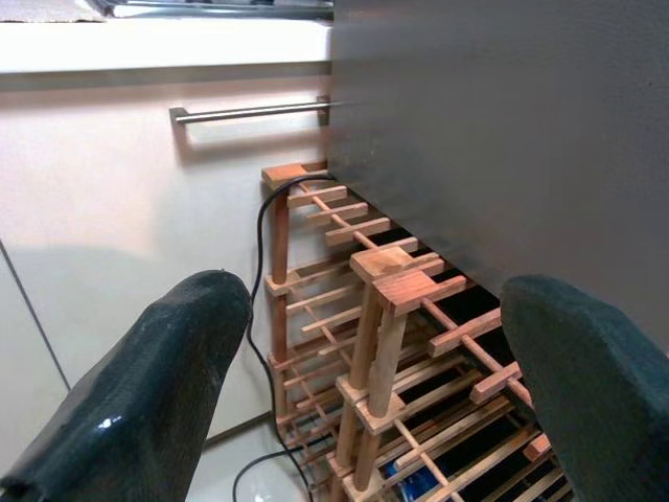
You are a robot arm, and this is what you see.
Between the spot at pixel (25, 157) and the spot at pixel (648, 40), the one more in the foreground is the spot at pixel (648, 40).
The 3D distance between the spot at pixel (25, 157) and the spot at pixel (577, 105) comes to 48.2 centimeters.
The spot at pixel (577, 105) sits 26.9 centimeters from the camera.
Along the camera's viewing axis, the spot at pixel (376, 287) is 37.8 centimeters out.
